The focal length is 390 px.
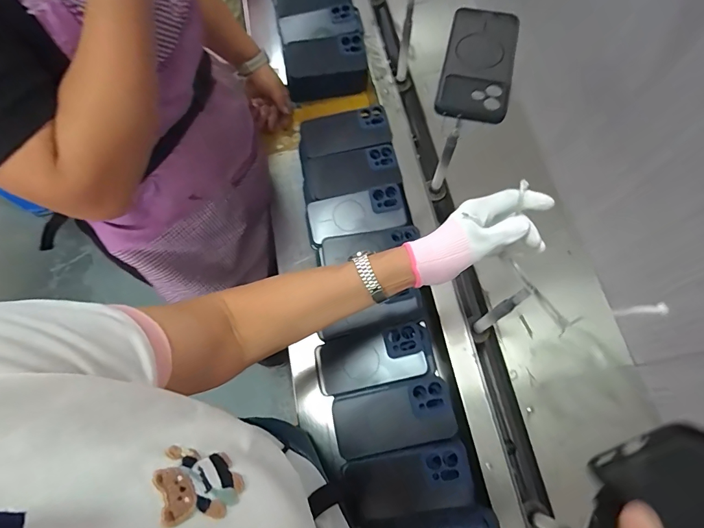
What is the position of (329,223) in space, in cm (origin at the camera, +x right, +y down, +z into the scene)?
(-3.7, -6.7, 65.4)

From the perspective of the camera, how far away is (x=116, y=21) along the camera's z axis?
1.206 ft

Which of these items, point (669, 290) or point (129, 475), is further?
point (669, 290)

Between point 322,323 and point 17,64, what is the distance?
351 millimetres

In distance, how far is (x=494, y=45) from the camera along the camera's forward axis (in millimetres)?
449

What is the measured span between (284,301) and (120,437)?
7.95 inches

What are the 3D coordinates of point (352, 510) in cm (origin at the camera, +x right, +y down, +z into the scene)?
(0.0, 30.8, 49.4)

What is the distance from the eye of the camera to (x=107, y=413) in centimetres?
20.7

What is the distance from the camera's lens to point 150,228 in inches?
22.94

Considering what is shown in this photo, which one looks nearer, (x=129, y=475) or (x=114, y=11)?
(x=129, y=475)

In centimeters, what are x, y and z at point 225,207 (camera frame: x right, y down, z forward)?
(-20.6, -9.1, 64.3)

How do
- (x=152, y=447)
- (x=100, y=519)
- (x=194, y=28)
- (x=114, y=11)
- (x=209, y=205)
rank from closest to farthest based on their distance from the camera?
(x=100, y=519), (x=152, y=447), (x=114, y=11), (x=194, y=28), (x=209, y=205)

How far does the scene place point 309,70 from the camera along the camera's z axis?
0.819 m

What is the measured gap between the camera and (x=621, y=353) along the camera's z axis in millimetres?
608

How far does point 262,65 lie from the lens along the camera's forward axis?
821 mm

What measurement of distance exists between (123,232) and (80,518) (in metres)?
0.478

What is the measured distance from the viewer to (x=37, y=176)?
0.349m

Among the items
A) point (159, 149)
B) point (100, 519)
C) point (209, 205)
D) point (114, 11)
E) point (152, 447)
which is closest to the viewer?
point (100, 519)

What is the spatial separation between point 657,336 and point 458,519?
36.7cm

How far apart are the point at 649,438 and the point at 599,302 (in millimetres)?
390

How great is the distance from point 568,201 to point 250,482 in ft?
2.095

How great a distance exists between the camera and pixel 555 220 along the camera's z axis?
2.231 ft

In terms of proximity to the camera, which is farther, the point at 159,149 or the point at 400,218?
the point at 400,218
